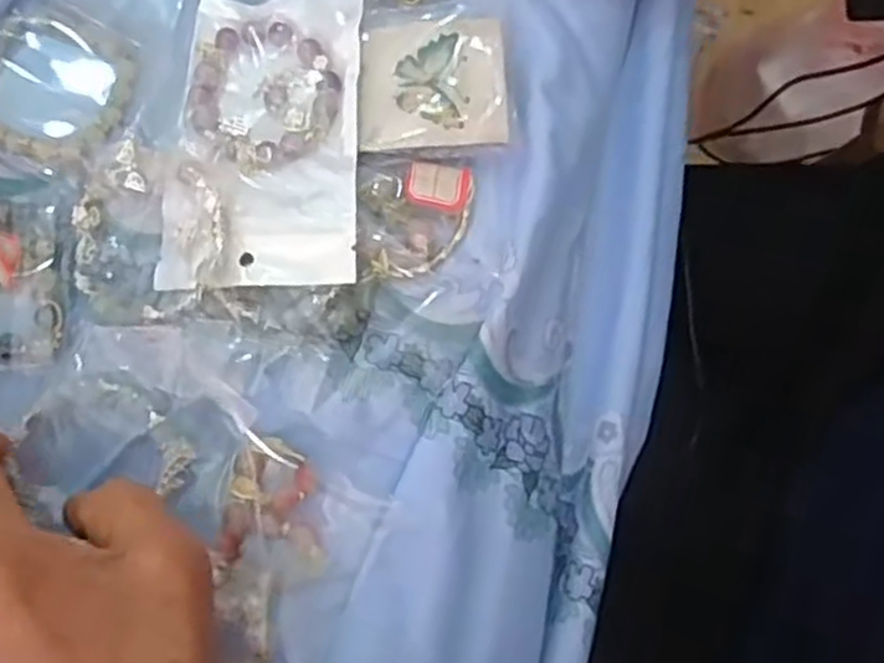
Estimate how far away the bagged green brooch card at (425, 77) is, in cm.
33.5
